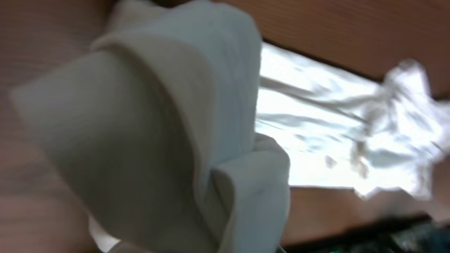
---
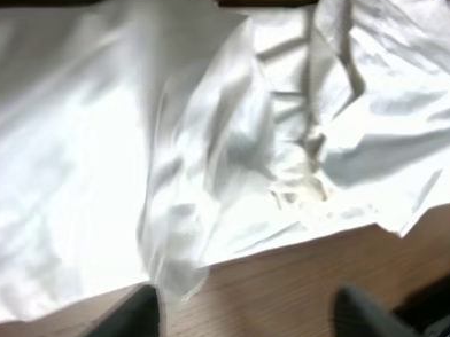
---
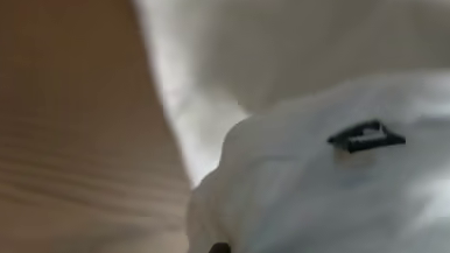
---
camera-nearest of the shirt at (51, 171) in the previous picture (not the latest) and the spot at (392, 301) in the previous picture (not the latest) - The shirt at (51, 171) in the previous picture (not the latest)
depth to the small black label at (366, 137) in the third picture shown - 0.18 metres
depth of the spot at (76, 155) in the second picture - 0.16 metres
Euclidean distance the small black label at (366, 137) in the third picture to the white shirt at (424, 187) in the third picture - 0.04 metres
